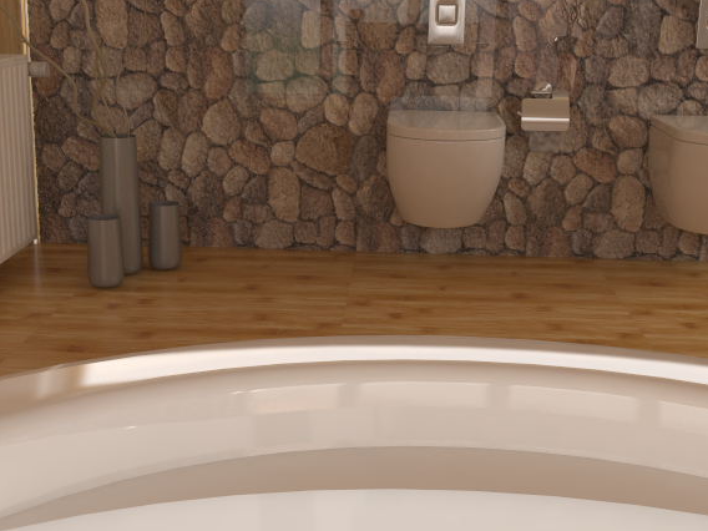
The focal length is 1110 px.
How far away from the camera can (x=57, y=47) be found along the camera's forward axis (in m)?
3.80

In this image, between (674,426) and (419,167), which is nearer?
(674,426)

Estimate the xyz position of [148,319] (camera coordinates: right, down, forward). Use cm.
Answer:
(-58, 15, 312)

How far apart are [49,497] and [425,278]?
2994 millimetres

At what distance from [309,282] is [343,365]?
2.81 meters

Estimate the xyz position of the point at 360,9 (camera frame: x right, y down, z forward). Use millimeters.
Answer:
(22, -861, 3718)

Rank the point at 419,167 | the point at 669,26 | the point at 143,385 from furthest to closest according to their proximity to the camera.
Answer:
the point at 669,26
the point at 419,167
the point at 143,385

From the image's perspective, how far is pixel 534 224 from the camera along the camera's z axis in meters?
3.88

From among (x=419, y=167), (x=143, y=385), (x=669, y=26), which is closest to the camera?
(x=143, y=385)

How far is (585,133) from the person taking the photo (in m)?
3.79

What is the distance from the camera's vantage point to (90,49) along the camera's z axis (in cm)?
379

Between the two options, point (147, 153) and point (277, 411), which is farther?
point (147, 153)

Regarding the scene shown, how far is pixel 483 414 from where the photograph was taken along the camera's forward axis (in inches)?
29.0

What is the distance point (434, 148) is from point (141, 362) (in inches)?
104

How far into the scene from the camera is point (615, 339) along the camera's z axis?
119 inches

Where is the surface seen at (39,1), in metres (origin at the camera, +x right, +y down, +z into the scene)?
(-1.08, -0.90, 3.76)

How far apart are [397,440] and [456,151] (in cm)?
263

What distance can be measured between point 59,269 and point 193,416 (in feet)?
10.0

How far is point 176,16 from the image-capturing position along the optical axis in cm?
375

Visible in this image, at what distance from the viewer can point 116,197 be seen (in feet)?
11.4

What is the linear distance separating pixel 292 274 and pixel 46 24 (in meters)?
1.22

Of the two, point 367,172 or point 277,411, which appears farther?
point 367,172

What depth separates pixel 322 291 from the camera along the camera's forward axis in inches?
136
